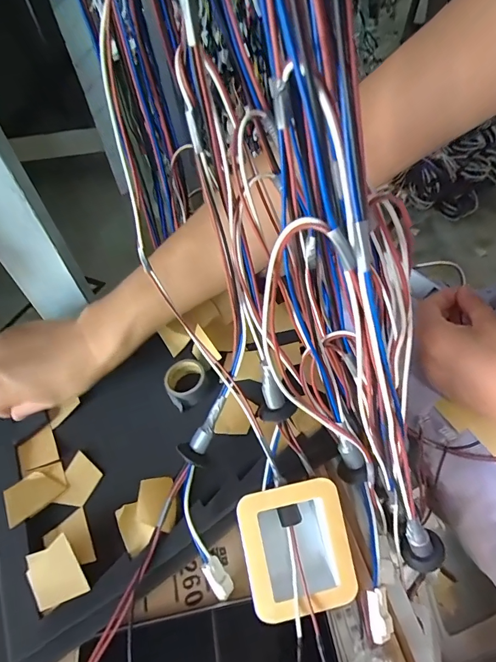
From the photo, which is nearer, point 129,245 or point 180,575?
point 180,575

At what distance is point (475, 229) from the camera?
1.43 m

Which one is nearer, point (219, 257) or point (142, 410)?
point (219, 257)

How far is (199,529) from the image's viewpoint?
285 mm

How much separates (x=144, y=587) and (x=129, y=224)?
187.6 cm

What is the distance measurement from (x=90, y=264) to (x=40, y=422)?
168.7cm

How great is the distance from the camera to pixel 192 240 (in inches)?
12.10

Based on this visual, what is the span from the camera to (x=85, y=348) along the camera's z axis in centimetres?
31.0

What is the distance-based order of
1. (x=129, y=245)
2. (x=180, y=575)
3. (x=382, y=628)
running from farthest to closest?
1. (x=129, y=245)
2. (x=180, y=575)
3. (x=382, y=628)

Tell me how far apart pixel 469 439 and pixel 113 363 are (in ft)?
1.02

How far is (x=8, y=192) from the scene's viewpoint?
0.29 meters

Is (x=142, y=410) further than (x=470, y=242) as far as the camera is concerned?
No

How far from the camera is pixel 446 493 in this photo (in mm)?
376

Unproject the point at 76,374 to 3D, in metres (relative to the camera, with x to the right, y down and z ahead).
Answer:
(-0.135, 0.034, 0.313)

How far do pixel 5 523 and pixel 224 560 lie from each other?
173 millimetres

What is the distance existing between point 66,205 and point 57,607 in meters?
1.81

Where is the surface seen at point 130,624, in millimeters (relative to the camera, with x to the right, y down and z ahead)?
(-77, 194, 263)

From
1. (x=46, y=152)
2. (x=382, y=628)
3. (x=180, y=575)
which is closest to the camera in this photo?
(x=382, y=628)

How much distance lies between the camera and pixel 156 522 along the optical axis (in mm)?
286

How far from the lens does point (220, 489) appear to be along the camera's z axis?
296 millimetres

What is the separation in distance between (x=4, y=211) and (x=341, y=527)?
1.085 feet

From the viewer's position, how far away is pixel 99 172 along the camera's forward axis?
1.78 metres

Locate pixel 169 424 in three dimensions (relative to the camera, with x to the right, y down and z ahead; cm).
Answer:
(-6.9, 8.2, 35.1)
